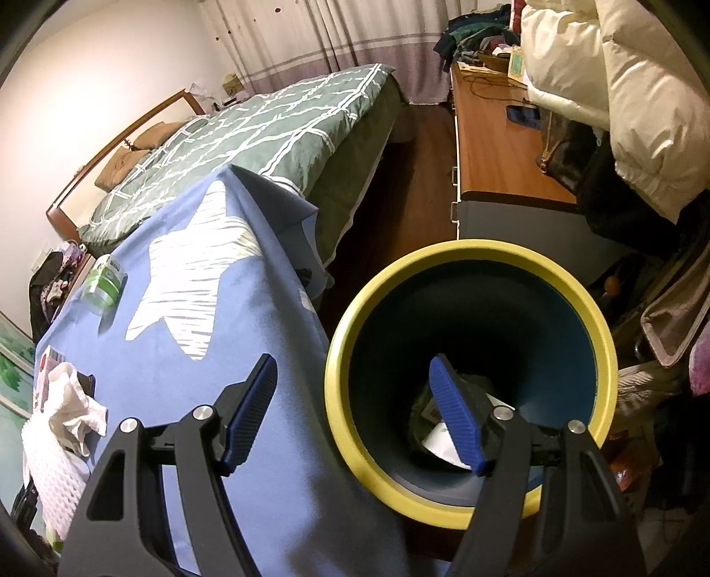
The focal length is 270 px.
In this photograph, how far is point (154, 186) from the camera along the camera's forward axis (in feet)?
3.741

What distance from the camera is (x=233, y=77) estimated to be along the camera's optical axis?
7.476ft

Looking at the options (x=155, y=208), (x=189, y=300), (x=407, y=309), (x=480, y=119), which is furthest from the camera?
(x=155, y=208)

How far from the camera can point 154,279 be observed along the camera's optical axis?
254 mm

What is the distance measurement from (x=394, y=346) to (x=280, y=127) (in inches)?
40.63

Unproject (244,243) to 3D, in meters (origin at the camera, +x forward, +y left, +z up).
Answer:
(0.239, 0.101, 0.044)

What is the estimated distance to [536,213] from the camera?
423mm

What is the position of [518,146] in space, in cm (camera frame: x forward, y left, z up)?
(51.3, -41.0, 35.5)

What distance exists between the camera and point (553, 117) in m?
0.347

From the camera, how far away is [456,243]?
0.233m

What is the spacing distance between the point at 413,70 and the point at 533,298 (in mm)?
2688

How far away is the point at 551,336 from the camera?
0.210 meters

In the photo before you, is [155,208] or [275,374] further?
[155,208]

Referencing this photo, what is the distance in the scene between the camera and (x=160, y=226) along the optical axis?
0.996 feet

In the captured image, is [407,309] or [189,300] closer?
[189,300]

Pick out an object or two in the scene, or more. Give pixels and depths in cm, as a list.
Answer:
- yellow-rimmed bin (470,250): 22.8 cm

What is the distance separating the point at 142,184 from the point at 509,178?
1998 mm

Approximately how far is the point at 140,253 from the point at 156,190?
114.7 cm
